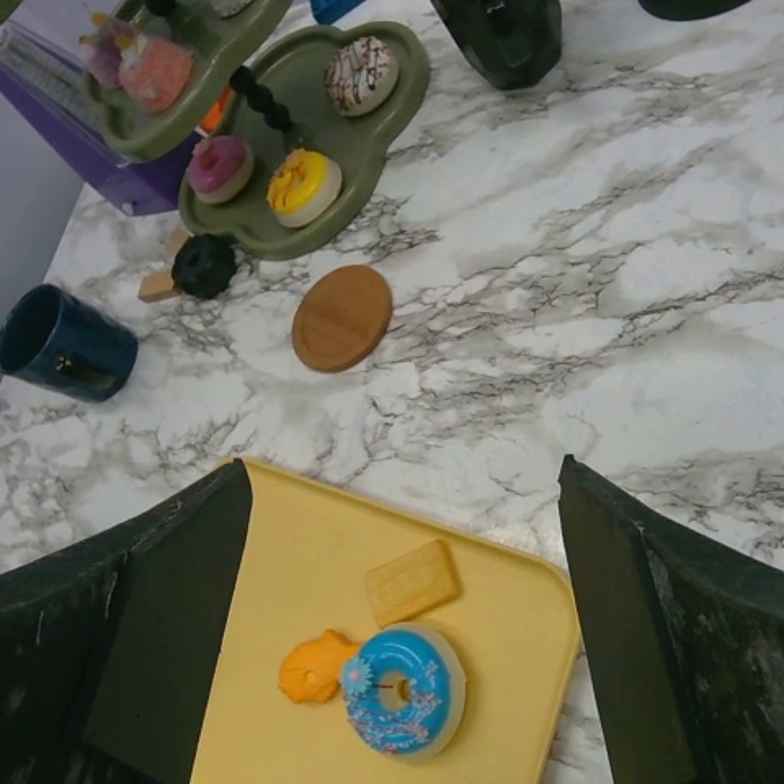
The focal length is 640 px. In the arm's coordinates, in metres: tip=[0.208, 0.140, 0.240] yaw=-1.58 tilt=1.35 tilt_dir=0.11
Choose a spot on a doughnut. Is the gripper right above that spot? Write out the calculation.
Doughnut: at (404, 678)
Where the gripper would land: (626, 602)
Error right in the picture ≈ -0.118 m
Error up in the picture ≈ -0.033 m
Picture right, in the arm's axes = (cos(yaw), sin(yaw)) = (cos(-1.58), sin(-1.58)) = (-0.009, -1.000)
Picture up, in the arm's axes = (-sin(yaw), cos(yaw)) = (1.000, -0.009)
Move = error right × picture right + error up × picture up = -0.118 × (-0.009, -1.000) + (-0.033) × (1.000, -0.009) = (-0.032, 0.118) m
Goal = tip + move = (0.208, 0.140) + (-0.032, 0.118) = (0.176, 0.258) m
Length of the move = √((-0.032)² + 0.118²) = 0.122 m
Lined up (within 0.02 m)? 0.122 ≥ 0.02, so no
